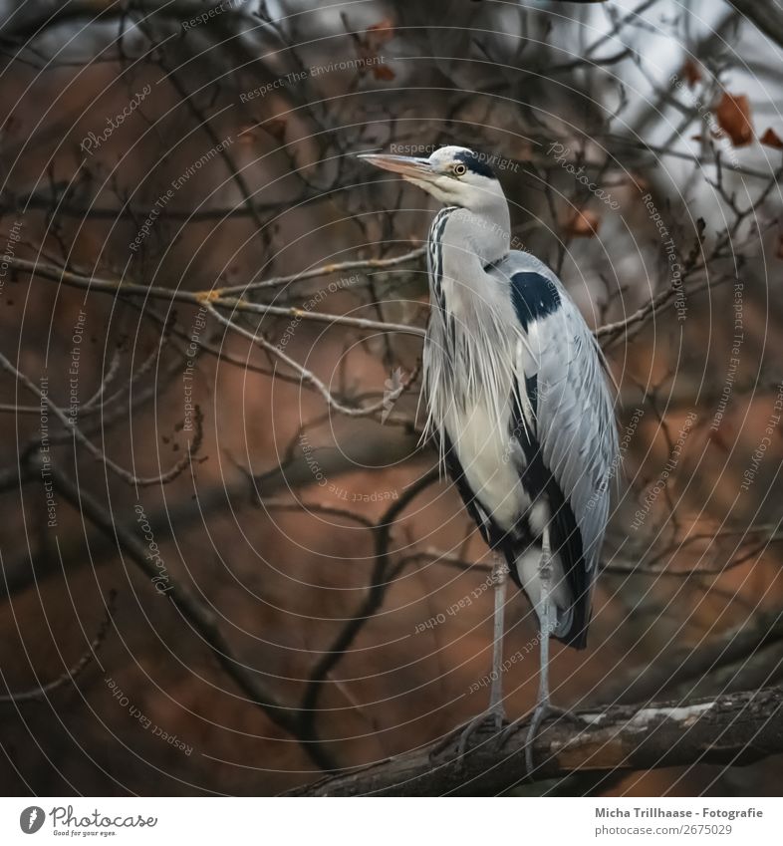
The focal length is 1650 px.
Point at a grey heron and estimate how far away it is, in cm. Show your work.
Location: (514, 406)
Edges: (459, 146), (529, 769)
Span in the image = √((529 - 459)² + (769 - 146)²) = 627 px
Real span ≈ 81.0 cm
Distance from the camera = focal length · real span / span in the image = 1650 · 81.0 / 627 = 213.2 cm
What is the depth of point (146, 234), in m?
2.126
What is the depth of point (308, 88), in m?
2.141
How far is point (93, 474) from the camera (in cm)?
212.4
